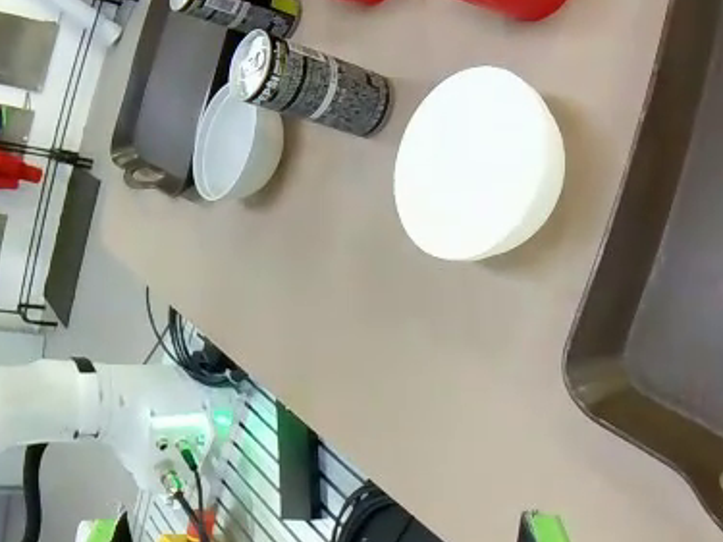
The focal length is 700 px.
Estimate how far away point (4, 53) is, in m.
3.776
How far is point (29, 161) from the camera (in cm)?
420.3
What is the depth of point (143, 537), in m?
1.102
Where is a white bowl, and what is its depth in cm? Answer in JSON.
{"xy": [240, 135], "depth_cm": 63.5}
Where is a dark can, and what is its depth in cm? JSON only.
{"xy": [278, 76], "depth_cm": 44.6}
